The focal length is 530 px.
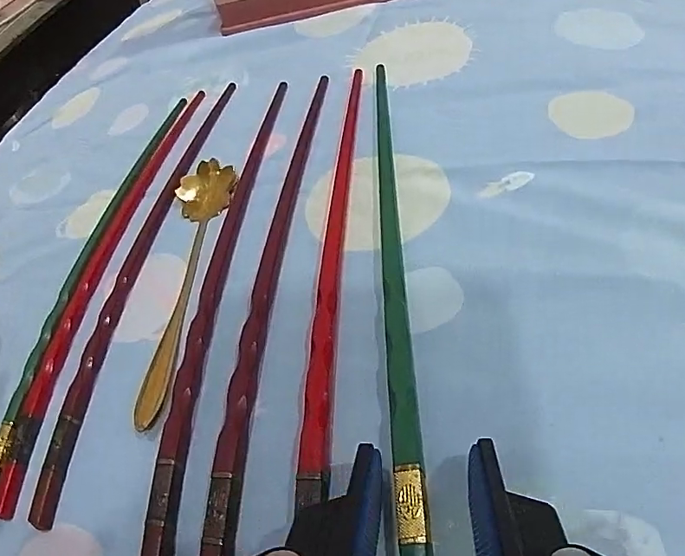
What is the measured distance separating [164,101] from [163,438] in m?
0.228

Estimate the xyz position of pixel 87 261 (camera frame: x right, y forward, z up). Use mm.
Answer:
(-115, 222, 10)

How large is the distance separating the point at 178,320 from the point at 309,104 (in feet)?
0.412

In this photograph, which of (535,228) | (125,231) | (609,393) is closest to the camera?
(609,393)

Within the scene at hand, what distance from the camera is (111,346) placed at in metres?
0.185

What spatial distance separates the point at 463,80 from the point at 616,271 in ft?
0.412

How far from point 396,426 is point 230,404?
50 mm

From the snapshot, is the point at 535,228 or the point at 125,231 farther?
the point at 125,231

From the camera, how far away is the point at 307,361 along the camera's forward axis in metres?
0.156

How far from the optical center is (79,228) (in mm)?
245

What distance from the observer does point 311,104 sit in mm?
247

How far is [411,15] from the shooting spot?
0.288 m

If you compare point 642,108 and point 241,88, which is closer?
point 642,108

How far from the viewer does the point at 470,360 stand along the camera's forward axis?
14.1 centimetres

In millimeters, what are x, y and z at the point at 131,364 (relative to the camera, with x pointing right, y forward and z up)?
(-75, 177, -28)

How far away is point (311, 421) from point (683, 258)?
12.1cm

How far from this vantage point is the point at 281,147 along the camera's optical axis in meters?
0.232

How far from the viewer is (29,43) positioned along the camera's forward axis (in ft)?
1.990

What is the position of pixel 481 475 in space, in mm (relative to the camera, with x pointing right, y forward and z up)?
(28, 100, -40)

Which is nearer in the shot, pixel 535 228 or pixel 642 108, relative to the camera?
pixel 535 228

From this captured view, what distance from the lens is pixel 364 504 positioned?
94 millimetres

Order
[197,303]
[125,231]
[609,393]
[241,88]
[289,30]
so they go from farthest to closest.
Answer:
1. [289,30]
2. [241,88]
3. [125,231]
4. [197,303]
5. [609,393]

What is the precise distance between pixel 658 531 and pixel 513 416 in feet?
0.155
